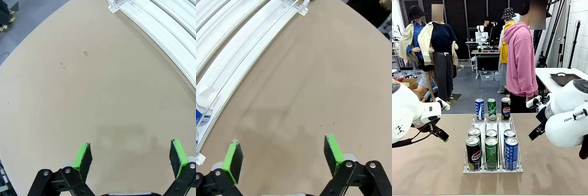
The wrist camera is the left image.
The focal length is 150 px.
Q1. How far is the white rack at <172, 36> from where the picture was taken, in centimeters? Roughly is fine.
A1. 24 cm

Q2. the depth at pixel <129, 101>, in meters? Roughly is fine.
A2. 0.25 m

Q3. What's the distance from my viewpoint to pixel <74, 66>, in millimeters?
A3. 297 mm

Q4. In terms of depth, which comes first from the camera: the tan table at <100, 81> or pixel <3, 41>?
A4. the tan table at <100, 81>

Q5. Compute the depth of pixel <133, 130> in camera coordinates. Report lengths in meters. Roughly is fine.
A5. 0.24 m

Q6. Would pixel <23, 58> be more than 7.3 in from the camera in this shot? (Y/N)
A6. Y

